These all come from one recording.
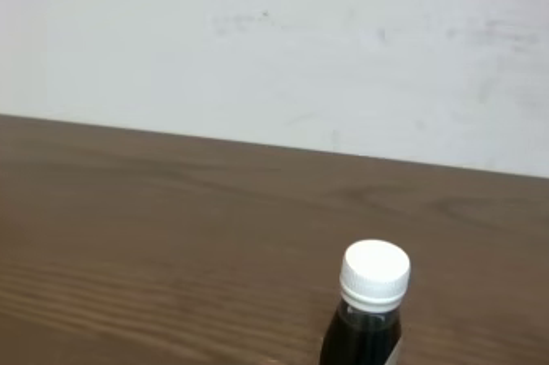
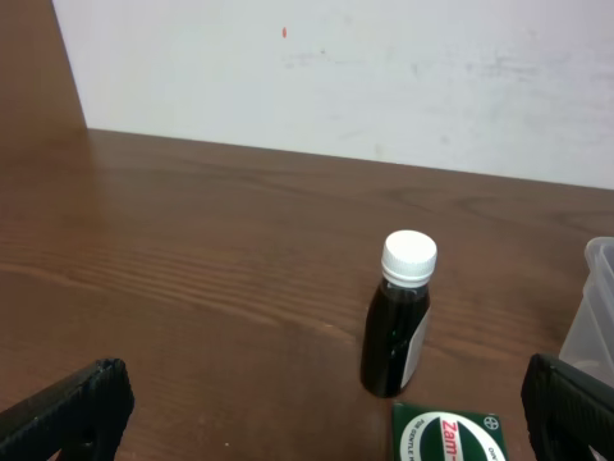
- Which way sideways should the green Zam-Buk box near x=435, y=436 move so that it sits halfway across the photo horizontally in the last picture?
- Left.
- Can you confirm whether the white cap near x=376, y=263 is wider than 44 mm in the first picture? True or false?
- False.
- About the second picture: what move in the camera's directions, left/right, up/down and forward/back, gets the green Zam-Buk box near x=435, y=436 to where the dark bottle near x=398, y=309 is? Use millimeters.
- Left: 18 mm, up: 67 mm, forward: 16 mm.
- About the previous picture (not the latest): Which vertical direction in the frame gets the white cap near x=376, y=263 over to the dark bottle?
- Down.
